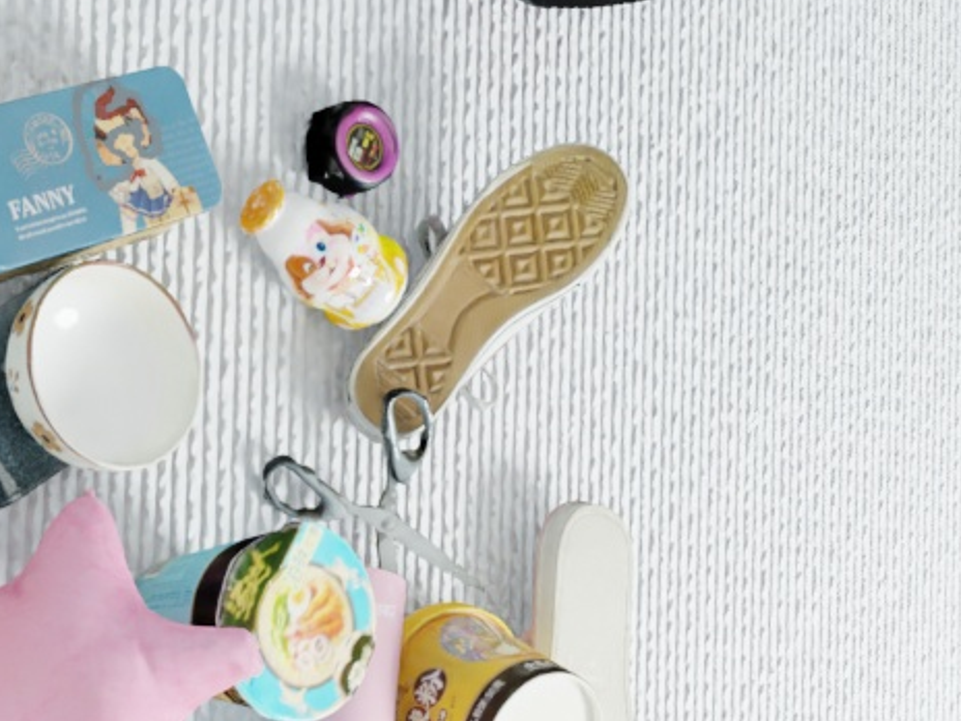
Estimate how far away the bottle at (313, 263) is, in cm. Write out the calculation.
Edges: (247, 194), (396, 306)
Physical span across the view: about 11.3 cm
Apparent span = sqrt((396 - 247)^2 + (306 - 194)^2) = 186 px
Focal length: about 1900 px
Distance = focal length * physical span / apparent span = 1900 * 11.3 / 186 = 115.4 cm
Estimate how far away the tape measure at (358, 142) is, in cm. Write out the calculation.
Edges: (348, 100), (348, 197)
Physical span across the view: about 6.0 cm
Apparent span = 197 - 100 = 97 px
Distance = focal length * physical span / apparent span = 1900 * 6.0 / 97 = 117.5 cm
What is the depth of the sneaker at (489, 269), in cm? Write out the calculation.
Edges: (611, 156), (354, 412)
Physical span across the view: about 23.3 cm
Apparent span = sqrt((611 - 354)^2 + (412 - 156)^2) = 363 px
Distance = focal length * physical span / apparent span = 1900 * 23.3 / 363 = 122.0 cm
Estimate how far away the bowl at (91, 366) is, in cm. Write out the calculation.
Edges: (105, 260), (105, 472)
Physical span across the view: about 11.5 cm
Apparent span = 472 - 260 = 212 px
Distance = focal length * physical span / apparent span = 1900 * 11.5 / 212 = 103.1 cm
